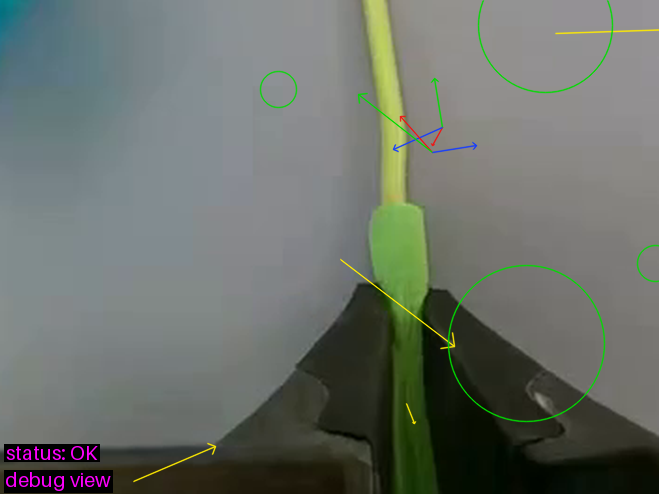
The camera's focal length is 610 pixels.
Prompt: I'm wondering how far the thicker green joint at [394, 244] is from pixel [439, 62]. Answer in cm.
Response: Best guess: 3.4 cm.

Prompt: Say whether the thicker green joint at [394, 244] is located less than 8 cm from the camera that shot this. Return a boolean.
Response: false

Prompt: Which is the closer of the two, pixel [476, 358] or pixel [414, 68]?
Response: Pixel [476, 358] is the nearer one.

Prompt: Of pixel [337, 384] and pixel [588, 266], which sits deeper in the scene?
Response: It would be pixel [588, 266].

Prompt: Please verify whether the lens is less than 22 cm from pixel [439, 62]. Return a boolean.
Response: true

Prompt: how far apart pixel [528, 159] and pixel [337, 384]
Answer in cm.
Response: Estimated: 5.8 cm.

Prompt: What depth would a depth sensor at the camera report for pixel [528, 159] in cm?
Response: Close to 10.6 cm.

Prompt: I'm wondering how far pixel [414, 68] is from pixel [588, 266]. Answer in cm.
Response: It's about 4.7 cm.

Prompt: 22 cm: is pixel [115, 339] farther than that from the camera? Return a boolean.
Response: false

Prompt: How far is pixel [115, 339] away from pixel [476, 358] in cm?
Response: Somewhere around 6.3 cm.

